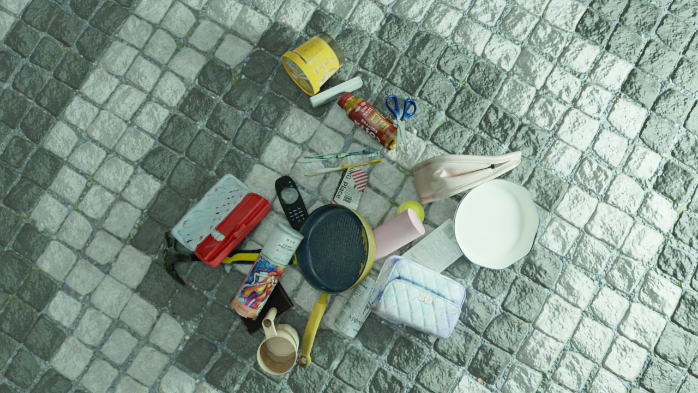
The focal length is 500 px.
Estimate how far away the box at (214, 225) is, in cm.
116.9
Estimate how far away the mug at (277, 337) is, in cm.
110.2
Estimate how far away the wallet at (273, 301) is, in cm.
116.8
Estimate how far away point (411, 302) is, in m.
1.058
